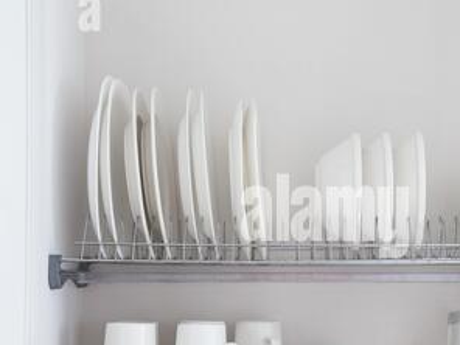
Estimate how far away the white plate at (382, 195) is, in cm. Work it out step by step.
Endpoints: (382, 133), (381, 244)
Actual size: about 18.2 cm
Apparent size = sqrt((382 - 381)^2 + (244 - 133)^2) = 111 px
Focal length: about 900 px
Distance = focal length * actual size / apparent size = 900 * 18.2 / 111 = 147.6 cm
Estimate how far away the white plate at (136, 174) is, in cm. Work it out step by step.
Endpoints: (136, 88), (147, 258)
Actual size: about 27.4 cm
Apparent size = sqrt((147 - 136)^2 + (258 - 88)^2) = 170 px
Distance = focal length * actual size / apparent size = 900 * 27.4 / 170 = 145.1 cm
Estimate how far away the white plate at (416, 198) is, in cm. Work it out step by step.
Endpoints: (408, 134), (413, 250)
Actual size: about 19.2 cm
Apparent size = sqrt((413 - 408)^2 + (250 - 134)^2) = 116 px
Distance = focal length * actual size / apparent size = 900 * 19.2 / 116 = 149.0 cm
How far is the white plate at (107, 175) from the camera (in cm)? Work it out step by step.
Endpoints: (117, 79), (115, 258)
Actual size: about 31.1 cm
Apparent size = sqrt((117 - 115)^2 + (258 - 79)^2) = 179 px
Distance = focal length * actual size / apparent size = 900 * 31.1 / 179 = 156.4 cm
